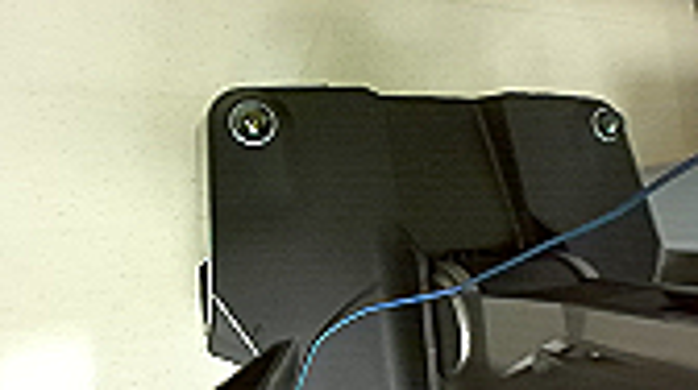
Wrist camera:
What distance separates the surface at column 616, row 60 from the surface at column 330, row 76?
Best guess: 32.0 in.
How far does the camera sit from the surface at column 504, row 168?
The depth is 21.8 in.
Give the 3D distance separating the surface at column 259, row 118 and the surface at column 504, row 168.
About 14.0 in.
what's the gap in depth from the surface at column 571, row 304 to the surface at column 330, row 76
20.0 in more distance.
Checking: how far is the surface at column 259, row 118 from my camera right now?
Maybe 17.4 in.
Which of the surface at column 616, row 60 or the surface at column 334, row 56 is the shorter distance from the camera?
The surface at column 334, row 56 is in front.
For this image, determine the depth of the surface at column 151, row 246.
Estimated at 26.0 in.
